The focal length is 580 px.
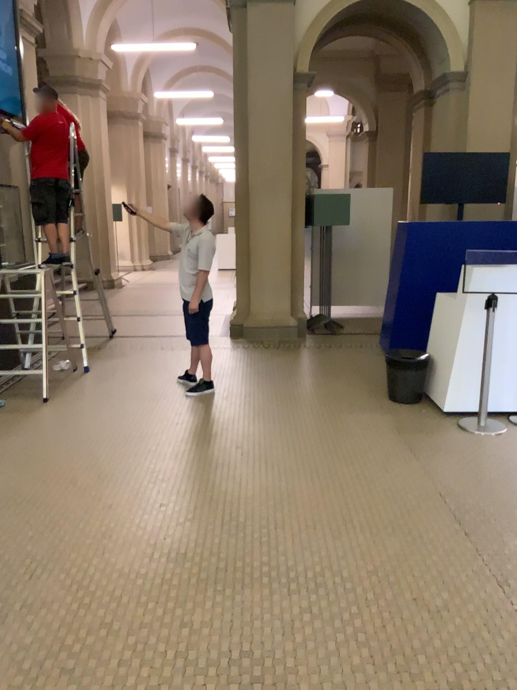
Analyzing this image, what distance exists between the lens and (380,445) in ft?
13.0

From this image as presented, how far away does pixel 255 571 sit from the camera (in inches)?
101

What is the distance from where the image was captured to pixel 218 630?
2205mm

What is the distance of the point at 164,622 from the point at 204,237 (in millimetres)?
3239

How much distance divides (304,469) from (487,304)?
190 cm

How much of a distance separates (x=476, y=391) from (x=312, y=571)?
245 centimetres

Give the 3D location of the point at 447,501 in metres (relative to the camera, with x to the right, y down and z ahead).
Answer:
(1.03, 0.87, 3.17)

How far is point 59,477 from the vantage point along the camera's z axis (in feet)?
11.4

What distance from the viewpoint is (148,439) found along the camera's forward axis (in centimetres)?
408

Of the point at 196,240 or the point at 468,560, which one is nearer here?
the point at 468,560

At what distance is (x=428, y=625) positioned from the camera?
2.22m

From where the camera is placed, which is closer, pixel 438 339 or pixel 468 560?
pixel 468 560

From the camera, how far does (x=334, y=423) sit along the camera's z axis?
14.3 feet

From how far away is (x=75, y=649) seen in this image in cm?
212

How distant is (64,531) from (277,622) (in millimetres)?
1240

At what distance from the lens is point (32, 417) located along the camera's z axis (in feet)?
14.8

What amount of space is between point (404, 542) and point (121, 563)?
4.38ft

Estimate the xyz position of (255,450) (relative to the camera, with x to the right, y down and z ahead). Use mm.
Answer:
(-26, 724, 3896)

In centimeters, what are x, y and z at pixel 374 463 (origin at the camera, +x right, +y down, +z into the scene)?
(73, 76, 365)

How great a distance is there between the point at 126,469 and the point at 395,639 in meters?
2.00
